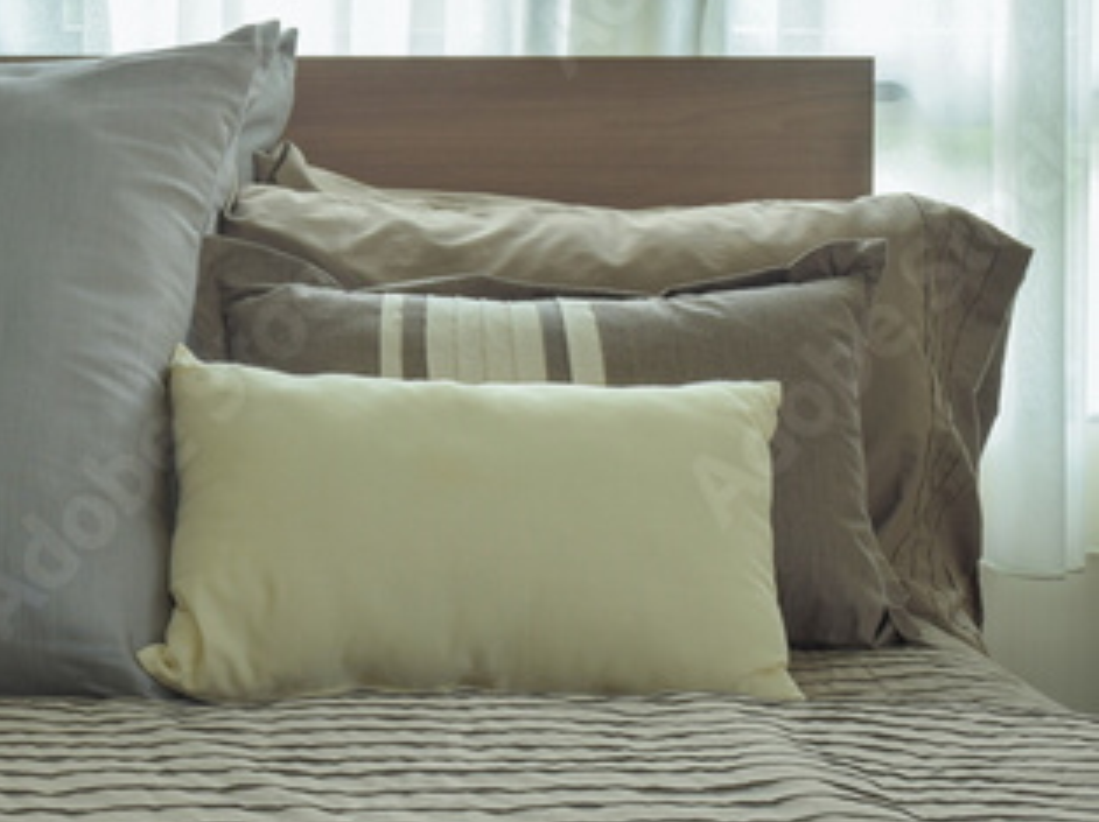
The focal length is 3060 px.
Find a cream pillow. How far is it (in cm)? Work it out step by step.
Pixel: (470, 540)
Opposite edges: (176, 533), (771, 540)
Span in pixels = √((771 - 176)² + (540 - 533)²) = 595 px
Actual span ≈ 42.9 cm
Distance from the camera = focal length × actual span / span in pixels = 3060 × 42.9 / 595 = 220.6 cm
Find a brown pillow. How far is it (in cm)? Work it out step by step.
Pixel: (722, 243)
Opposite edges: (274, 166), (995, 404)
Span in pixels = √((995 - 274)² + (404 - 166)²) = 759 px
Actual span ≈ 63.6 cm
Distance from the camera = focal length × actual span / span in pixels = 3060 × 63.6 / 759 = 256.4 cm
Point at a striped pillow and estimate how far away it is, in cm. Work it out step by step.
Pixel: (649, 348)
Opposite edges: (229, 285), (859, 452)
Span in pixels = √((859 - 229)² + (452 - 285)²) = 652 px
Actual span ≈ 50.8 cm
Distance from the camera = focal length × actual span / span in pixels = 3060 × 50.8 / 652 = 238.4 cm
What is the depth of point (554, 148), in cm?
294.1
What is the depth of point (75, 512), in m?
2.22
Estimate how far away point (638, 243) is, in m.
2.55
